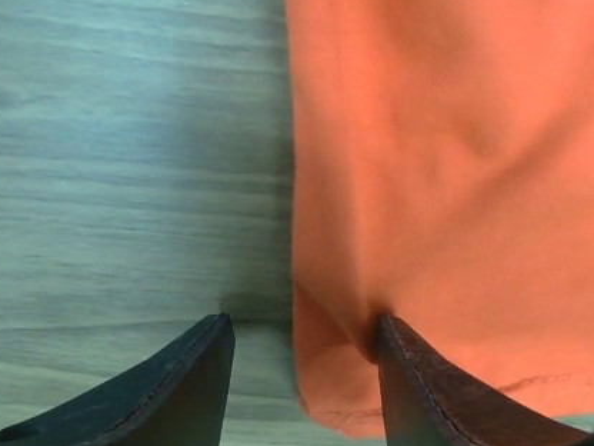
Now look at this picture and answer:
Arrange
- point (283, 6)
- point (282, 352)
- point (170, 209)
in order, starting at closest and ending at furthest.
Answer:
1. point (283, 6)
2. point (170, 209)
3. point (282, 352)

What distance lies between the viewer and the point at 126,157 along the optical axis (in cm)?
13.3

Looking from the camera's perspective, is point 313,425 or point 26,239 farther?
point 313,425

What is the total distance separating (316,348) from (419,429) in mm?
72

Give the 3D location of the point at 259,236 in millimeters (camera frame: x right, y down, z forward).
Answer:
(-9, 4, 142)

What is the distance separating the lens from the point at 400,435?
0.104m

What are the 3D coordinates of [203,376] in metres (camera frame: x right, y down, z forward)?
(-0.020, 0.033, 0.118)

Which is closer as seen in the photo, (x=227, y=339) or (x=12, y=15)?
(x=12, y=15)

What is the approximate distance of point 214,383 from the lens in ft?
0.426

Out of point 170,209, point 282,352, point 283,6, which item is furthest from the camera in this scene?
point 282,352

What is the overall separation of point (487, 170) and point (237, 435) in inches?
4.42

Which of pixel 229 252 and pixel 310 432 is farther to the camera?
pixel 310 432

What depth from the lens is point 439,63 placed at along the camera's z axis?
120 mm

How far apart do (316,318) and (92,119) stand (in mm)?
74

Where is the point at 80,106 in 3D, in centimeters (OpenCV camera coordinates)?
(-4.7, -2.5, 12.7)

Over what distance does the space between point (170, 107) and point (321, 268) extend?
0.172ft

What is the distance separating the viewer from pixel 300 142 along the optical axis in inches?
5.01

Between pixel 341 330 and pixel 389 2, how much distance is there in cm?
8.3

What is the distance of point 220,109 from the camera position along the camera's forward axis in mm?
127

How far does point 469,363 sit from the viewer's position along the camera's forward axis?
0.520 ft

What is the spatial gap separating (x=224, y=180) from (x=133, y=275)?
3.7 cm

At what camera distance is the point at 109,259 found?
145mm

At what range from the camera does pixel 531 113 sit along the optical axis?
12.4 centimetres
